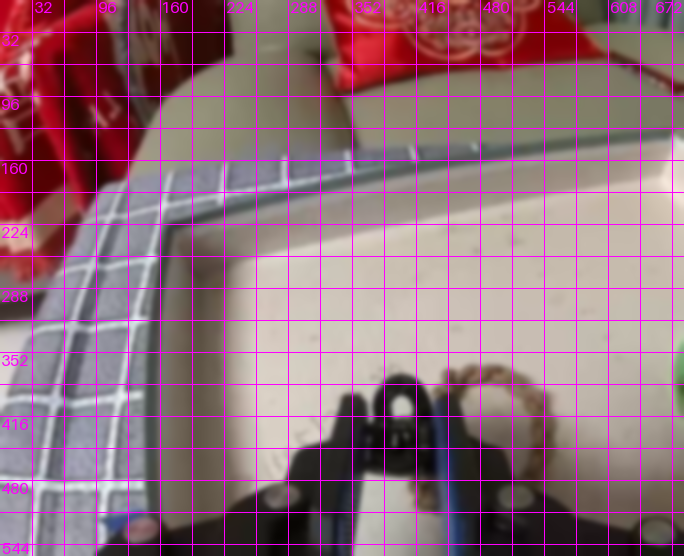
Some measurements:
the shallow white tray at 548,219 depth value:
219 mm.
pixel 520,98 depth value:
502 mm.
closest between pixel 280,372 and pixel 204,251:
Pixel 280,372.
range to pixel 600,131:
430 mm.
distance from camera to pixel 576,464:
136 mm.
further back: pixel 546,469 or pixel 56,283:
Pixel 56,283.
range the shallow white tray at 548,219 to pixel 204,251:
172 mm.
